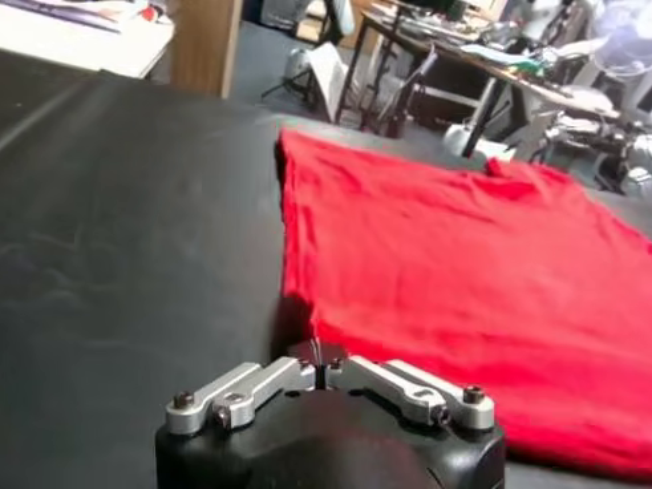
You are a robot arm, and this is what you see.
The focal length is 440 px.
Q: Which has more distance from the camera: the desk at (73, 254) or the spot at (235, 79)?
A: spot at (235, 79)
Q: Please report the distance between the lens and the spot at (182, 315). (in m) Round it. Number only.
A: 0.26
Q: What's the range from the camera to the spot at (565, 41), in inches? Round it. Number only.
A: 106
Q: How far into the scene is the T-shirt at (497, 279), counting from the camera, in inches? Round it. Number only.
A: 15
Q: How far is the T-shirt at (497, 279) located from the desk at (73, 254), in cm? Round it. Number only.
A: 34
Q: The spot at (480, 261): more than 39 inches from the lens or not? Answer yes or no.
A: no
